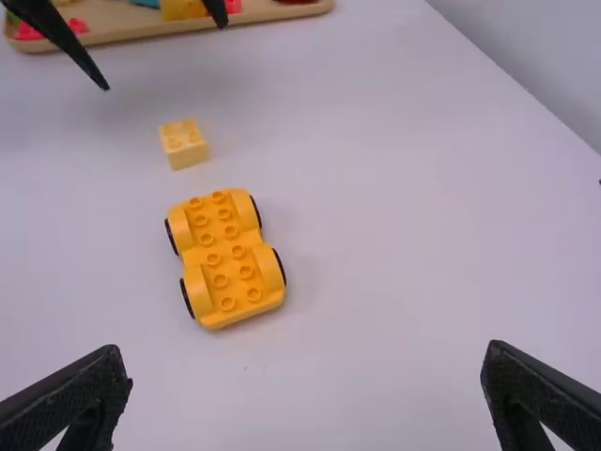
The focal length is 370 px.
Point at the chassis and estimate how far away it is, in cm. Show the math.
Pixel: (226, 258)
Opposite edges: (183, 271), (266, 241)
Size in the image = √((266 - 183)² + (271 - 241)²) = 88 px
Real size ≈ 5.4 cm
Depth = focal length · real size / size in the image = 370 · 5.4 / 88 = 22.7 cm
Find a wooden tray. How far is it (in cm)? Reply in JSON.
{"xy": [258, 19], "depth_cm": 43.4}
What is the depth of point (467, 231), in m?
0.277
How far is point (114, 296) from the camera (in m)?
0.238
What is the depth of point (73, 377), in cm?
7.5
